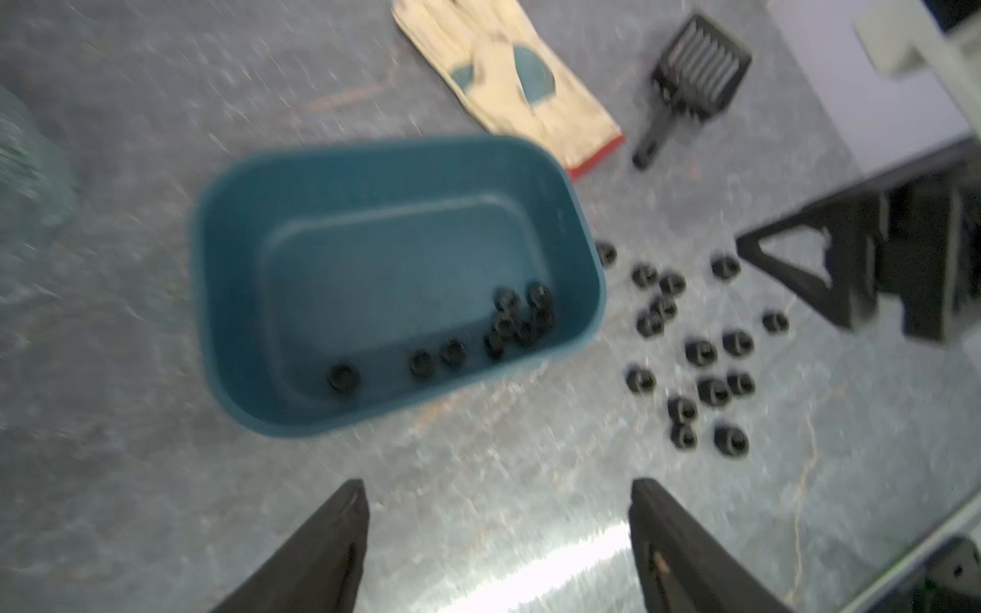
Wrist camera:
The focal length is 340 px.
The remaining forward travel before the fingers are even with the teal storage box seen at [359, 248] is 20.0 centimeters.
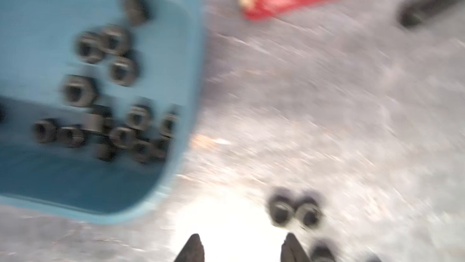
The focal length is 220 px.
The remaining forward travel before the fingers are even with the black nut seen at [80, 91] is 10.9 centimeters.
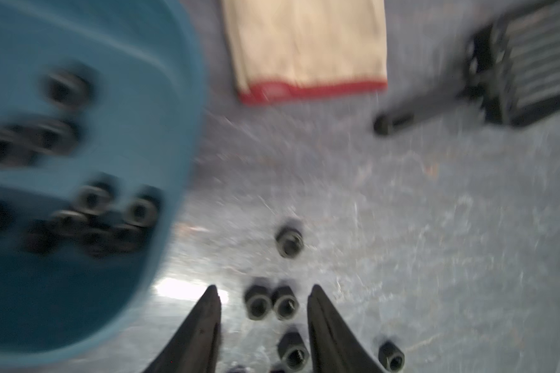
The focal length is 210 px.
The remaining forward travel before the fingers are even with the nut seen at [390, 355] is 5.1 centimeters.
